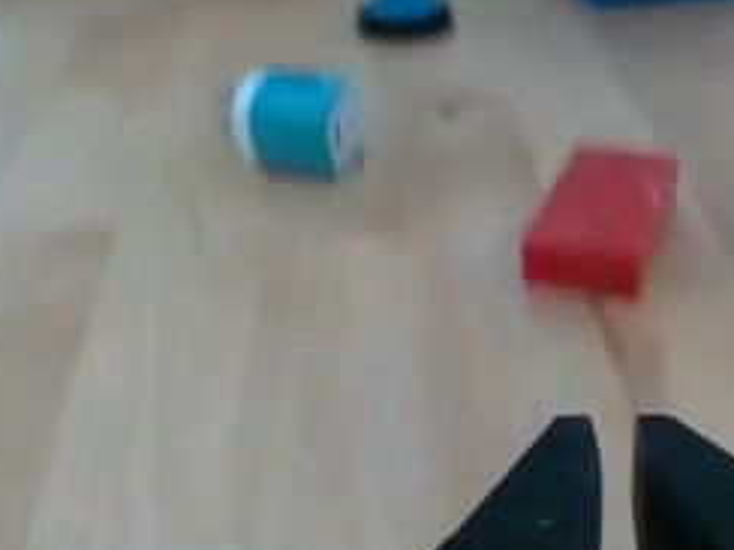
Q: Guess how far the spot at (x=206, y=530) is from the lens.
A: 0.218 m
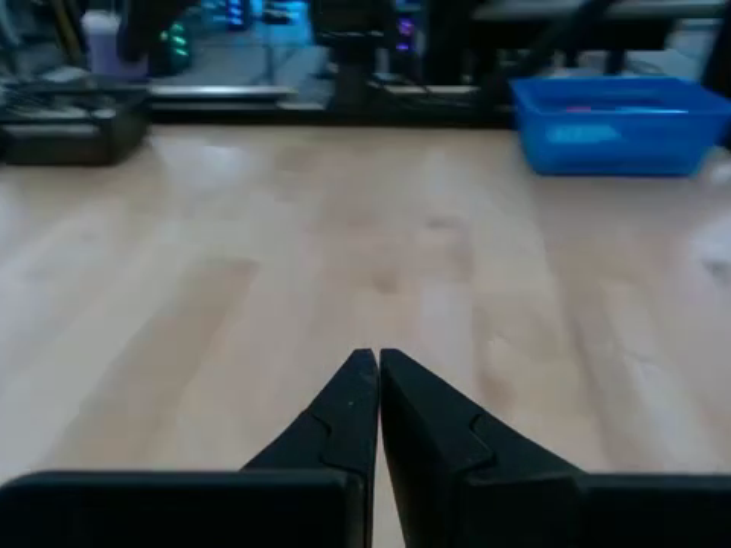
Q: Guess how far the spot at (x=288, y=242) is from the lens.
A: 0.349 m
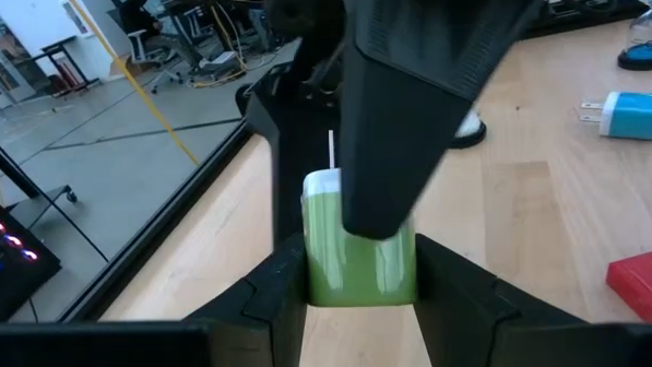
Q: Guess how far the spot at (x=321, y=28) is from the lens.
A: 0.139 m
